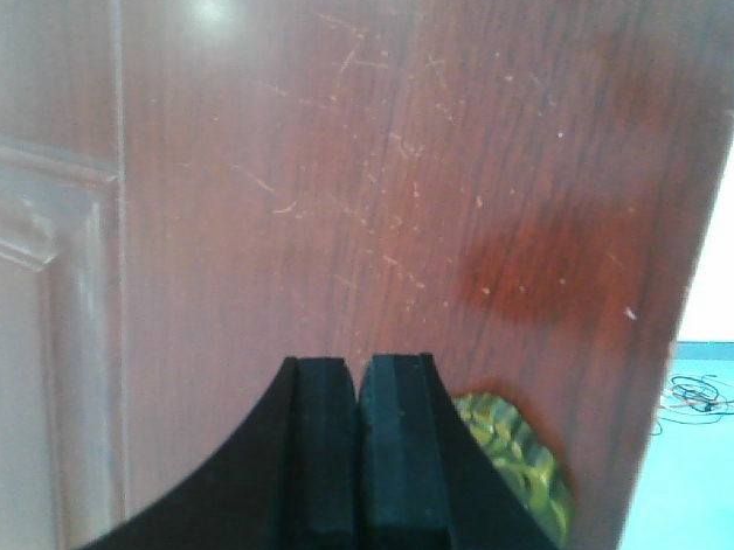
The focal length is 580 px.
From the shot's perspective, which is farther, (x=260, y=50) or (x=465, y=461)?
(x=260, y=50)

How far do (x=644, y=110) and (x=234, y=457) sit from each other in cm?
11.7

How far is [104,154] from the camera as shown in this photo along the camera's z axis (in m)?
0.21

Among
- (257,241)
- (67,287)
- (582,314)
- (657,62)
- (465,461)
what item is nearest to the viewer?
(465,461)

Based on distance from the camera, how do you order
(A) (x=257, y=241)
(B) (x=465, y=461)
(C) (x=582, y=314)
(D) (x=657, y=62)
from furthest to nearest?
(A) (x=257, y=241)
(C) (x=582, y=314)
(D) (x=657, y=62)
(B) (x=465, y=461)

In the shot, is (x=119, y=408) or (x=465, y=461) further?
(x=119, y=408)

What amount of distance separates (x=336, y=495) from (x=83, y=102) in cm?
18.0

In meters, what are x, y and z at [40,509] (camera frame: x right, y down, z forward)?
(-0.163, 0.117, 0.295)

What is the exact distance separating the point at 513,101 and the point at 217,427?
0.16m

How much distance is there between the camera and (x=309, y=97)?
16.9 cm

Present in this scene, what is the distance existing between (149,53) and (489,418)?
0.511ft

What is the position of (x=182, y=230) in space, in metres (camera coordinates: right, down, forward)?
(-0.065, -0.016, 0.203)

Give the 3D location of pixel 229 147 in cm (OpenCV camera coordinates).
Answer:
(-4.4, -4.1, 18.5)

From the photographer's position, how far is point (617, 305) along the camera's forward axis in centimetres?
14.9

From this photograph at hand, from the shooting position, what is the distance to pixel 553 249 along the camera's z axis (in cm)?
15.3

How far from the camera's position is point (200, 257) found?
0.20 metres

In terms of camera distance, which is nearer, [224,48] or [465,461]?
[465,461]

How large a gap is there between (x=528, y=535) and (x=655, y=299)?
3.76 inches

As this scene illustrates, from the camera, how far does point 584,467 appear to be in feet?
0.55

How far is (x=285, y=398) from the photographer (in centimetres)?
9.9

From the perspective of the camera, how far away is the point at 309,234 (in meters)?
0.18

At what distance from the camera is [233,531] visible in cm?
6.5
